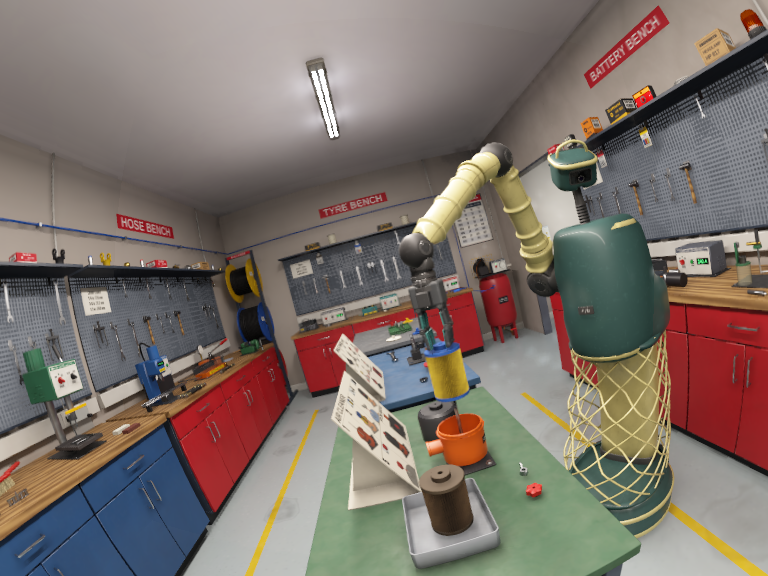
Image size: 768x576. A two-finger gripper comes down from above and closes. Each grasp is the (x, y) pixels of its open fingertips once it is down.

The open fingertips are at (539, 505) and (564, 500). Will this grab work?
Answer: No

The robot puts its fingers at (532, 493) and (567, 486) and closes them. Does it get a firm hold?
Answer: No

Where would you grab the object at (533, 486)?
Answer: [[522, 495], [546, 491]]

